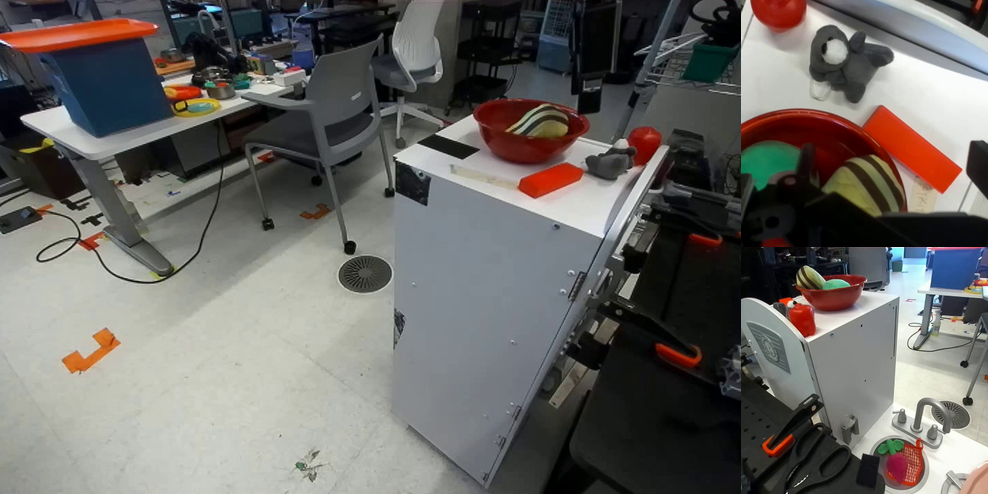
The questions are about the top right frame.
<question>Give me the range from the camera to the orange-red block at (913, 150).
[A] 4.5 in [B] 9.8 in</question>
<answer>B</answer>
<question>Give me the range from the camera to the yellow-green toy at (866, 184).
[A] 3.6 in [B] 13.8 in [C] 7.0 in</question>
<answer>C</answer>
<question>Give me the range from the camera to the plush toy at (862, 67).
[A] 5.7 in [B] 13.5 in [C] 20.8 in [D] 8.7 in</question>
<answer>D</answer>
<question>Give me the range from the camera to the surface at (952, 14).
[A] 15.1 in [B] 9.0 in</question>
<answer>A</answer>
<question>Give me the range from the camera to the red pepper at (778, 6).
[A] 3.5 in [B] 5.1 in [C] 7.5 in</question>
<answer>C</answer>
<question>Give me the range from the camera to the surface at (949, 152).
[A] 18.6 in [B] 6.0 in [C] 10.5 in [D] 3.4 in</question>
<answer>C</answer>
